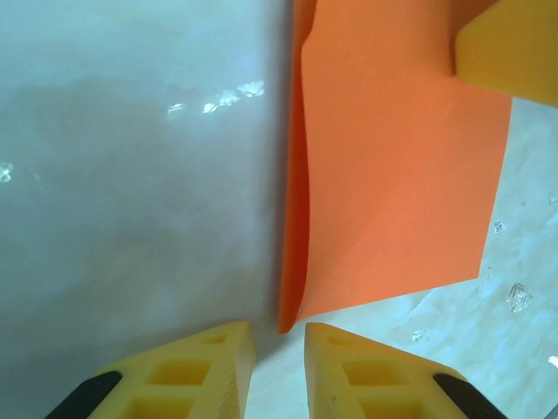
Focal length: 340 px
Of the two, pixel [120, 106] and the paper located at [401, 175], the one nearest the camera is pixel [120, 106].
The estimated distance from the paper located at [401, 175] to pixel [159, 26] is 7.8 centimetres.
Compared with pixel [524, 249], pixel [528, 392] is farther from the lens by 3.3 centimetres.
